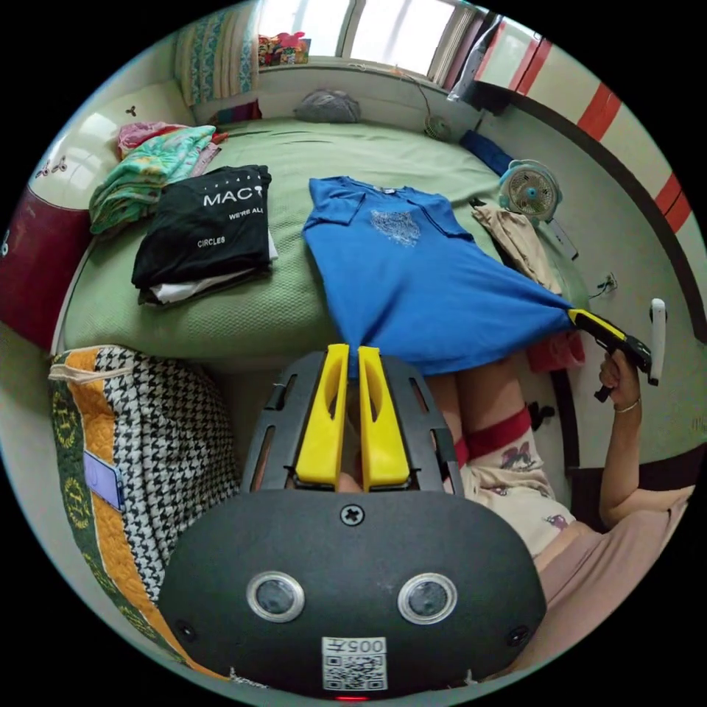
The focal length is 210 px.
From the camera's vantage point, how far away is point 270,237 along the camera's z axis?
394mm

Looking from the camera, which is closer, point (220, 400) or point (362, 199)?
point (362, 199)

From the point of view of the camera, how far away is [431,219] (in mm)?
505

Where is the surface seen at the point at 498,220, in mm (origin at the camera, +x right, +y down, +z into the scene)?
(500, -485, 531)

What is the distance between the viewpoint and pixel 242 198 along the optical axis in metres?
0.360

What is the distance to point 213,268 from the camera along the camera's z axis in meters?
0.337

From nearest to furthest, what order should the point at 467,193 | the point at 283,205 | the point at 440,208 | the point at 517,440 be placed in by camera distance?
the point at 517,440
the point at 283,205
the point at 440,208
the point at 467,193

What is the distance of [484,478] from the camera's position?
0.338m

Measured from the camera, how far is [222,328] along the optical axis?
0.367 metres

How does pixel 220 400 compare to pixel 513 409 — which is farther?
pixel 220 400

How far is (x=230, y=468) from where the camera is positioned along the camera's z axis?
64.1cm

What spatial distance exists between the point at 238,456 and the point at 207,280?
706 millimetres

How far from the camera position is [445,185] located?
64.8 centimetres

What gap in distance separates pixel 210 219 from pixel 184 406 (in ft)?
1.581

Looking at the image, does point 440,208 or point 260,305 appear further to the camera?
point 440,208

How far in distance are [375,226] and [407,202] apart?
0.203m

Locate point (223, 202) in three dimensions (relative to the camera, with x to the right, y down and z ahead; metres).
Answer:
(-0.314, -0.365, 0.342)

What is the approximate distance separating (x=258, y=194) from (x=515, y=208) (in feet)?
3.716

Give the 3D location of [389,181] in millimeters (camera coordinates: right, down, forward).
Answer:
(117, -628, 574)

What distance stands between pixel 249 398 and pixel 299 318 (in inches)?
22.70

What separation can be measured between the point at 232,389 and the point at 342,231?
0.751 meters

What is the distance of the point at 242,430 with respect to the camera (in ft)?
2.480

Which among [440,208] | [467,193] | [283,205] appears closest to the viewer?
[283,205]
